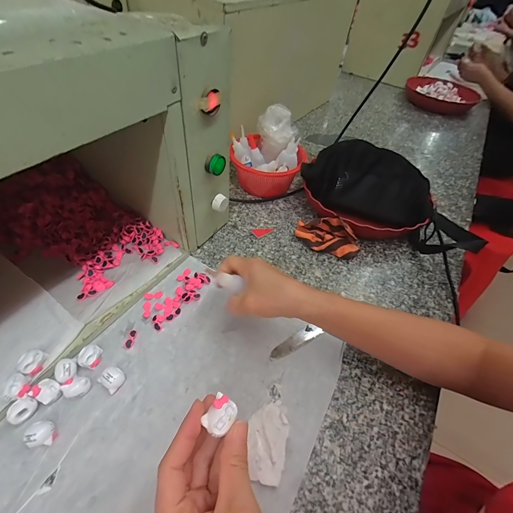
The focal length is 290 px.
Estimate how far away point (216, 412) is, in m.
0.20
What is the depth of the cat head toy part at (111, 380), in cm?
32.2
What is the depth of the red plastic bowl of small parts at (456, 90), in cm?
99.8
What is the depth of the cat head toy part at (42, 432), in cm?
28.4
